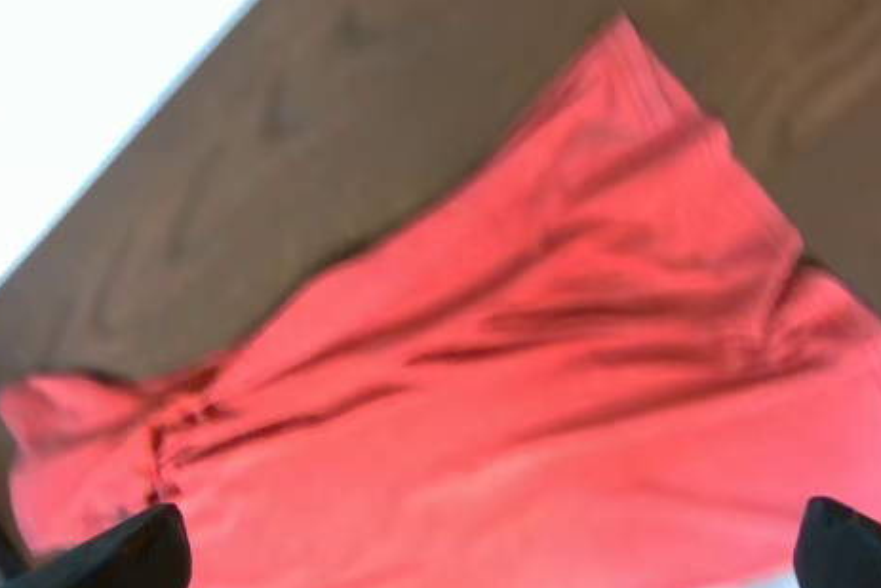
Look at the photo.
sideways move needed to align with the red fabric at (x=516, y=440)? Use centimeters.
Right: 1.9cm.
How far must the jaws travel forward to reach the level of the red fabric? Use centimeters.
About 29.8cm.
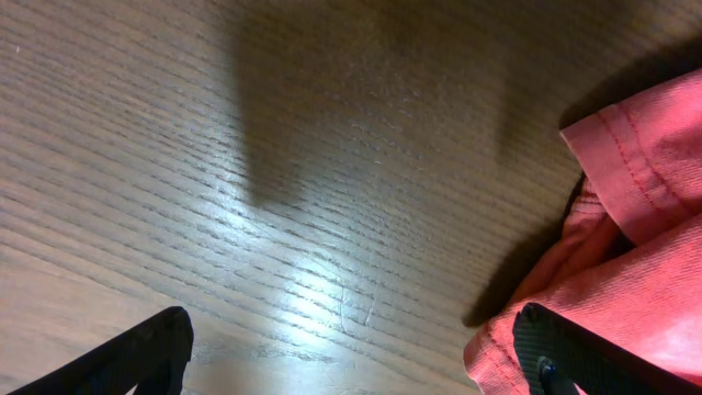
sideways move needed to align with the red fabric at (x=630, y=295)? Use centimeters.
Right: 8.9cm.
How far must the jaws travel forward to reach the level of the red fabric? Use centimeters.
About 1.6cm.
